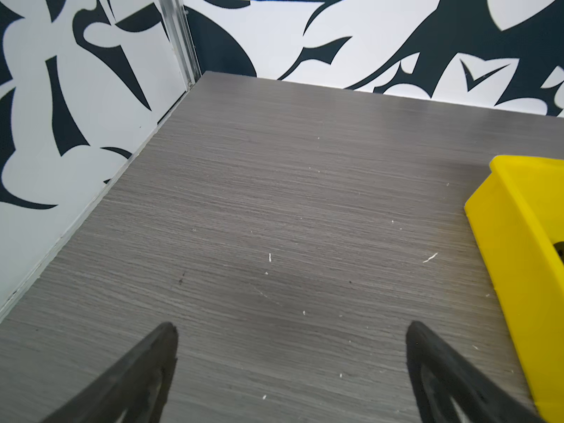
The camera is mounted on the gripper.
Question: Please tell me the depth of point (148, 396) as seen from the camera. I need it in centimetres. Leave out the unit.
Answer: 8

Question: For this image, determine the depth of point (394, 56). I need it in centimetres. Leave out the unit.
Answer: 46

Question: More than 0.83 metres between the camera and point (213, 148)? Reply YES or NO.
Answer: NO

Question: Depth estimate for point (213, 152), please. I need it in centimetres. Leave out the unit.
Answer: 39

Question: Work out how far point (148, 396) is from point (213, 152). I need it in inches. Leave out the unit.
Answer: 14

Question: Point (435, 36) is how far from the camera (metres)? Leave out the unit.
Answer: 0.42

